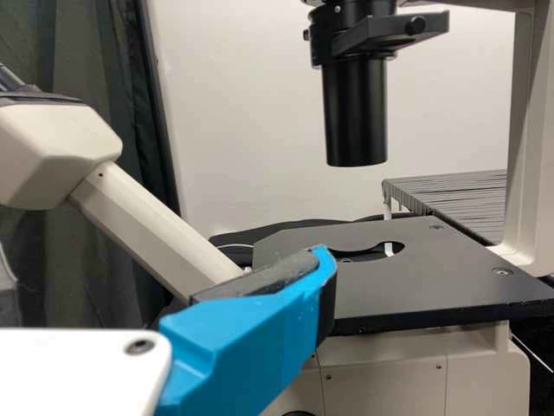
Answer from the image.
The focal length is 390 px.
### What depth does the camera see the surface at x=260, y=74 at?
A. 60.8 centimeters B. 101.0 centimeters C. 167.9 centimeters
B. 101.0 centimeters

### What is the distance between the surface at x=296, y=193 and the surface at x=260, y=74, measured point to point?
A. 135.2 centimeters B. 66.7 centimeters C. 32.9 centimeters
C. 32.9 centimeters

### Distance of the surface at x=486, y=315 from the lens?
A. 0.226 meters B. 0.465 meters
A. 0.226 meters

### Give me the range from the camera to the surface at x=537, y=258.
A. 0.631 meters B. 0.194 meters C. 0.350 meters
C. 0.350 meters

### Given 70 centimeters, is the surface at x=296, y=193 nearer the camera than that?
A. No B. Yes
A. No

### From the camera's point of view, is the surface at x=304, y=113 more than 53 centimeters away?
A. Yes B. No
A. Yes

